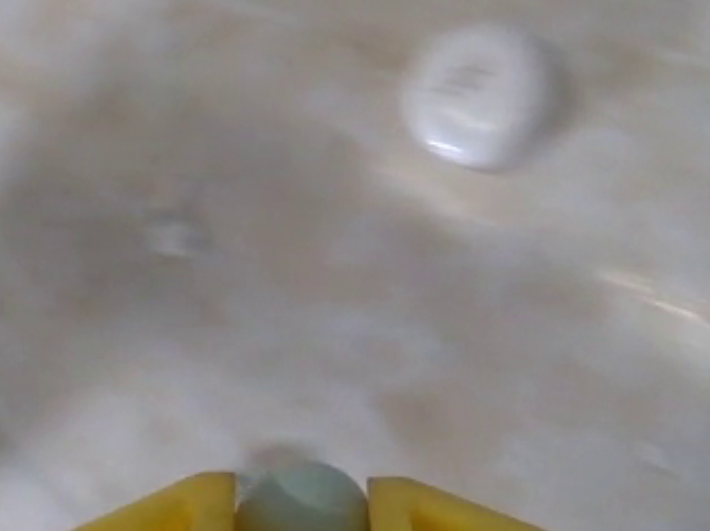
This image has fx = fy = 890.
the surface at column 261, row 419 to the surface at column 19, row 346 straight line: 0.139 metres
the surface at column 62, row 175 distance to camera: 0.406 metres
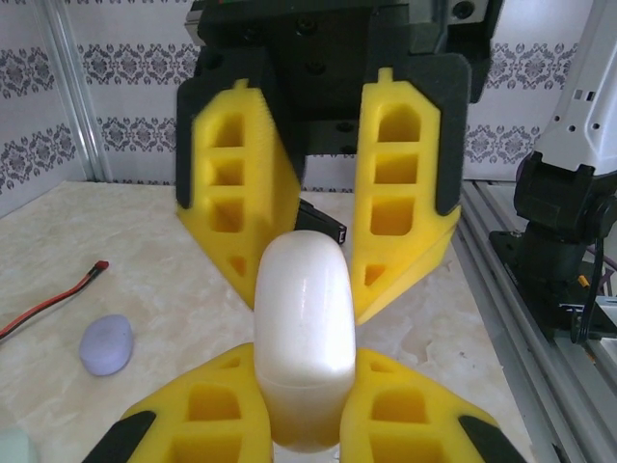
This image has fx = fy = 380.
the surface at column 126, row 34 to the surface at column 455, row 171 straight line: 0.764 metres
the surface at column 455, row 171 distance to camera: 0.093 metres
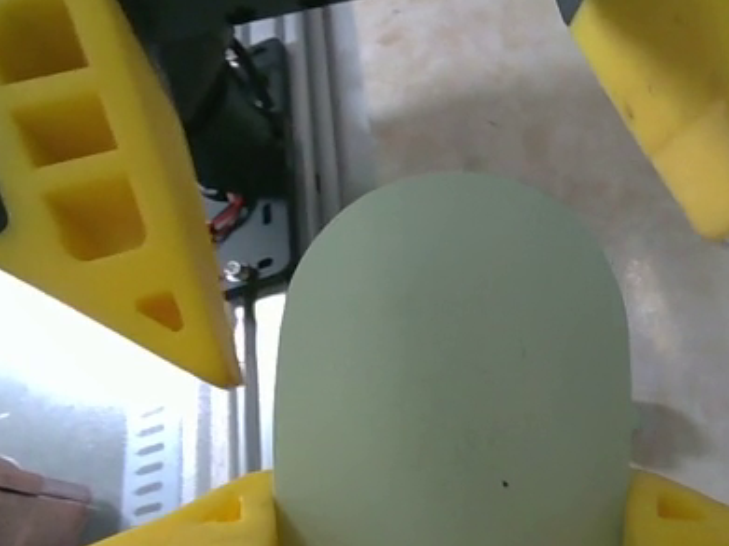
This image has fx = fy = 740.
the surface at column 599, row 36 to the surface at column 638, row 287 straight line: 0.236 metres
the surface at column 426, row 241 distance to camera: 0.081 metres
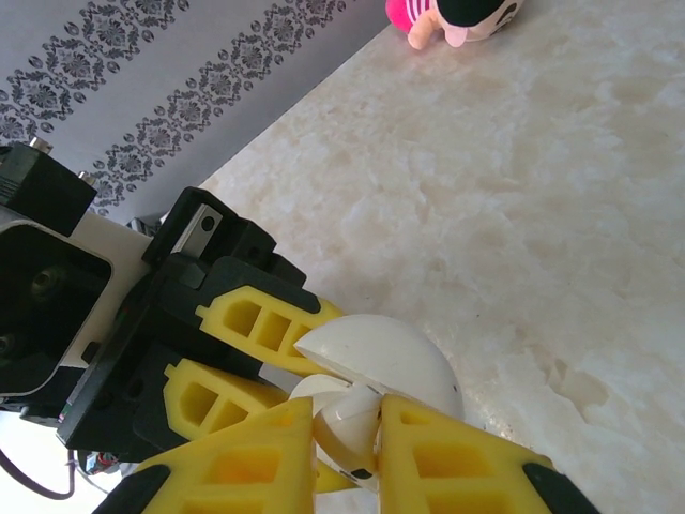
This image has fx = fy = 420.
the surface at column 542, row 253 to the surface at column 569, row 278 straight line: 0.031 metres
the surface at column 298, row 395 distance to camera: 0.118 metres
